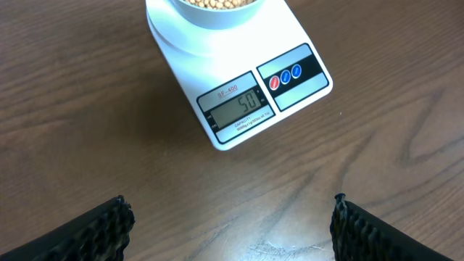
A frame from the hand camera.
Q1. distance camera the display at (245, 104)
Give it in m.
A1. Somewhere near 0.249 m.

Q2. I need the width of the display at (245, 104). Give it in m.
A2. Probably around 0.020 m.

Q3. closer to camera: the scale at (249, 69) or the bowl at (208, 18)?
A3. Closer: the bowl

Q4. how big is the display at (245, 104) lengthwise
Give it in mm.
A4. Approximately 51 mm.

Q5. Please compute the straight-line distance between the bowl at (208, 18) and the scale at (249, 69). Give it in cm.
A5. Around 6.8 cm.

